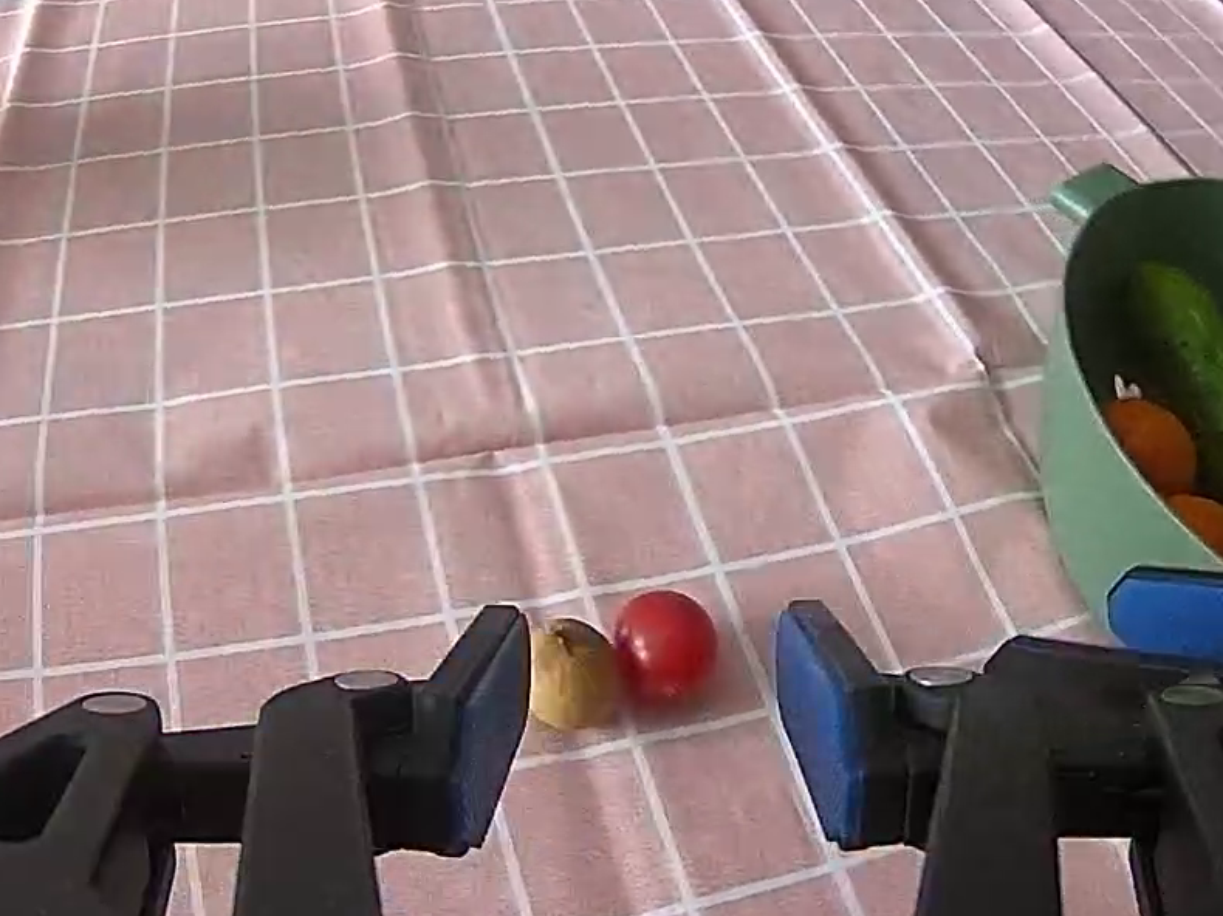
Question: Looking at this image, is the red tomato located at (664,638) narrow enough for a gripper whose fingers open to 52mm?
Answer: Yes.

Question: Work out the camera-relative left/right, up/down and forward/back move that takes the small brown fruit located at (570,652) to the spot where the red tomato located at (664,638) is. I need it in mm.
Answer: Right: 23mm / up: 1mm / forward: 9mm.

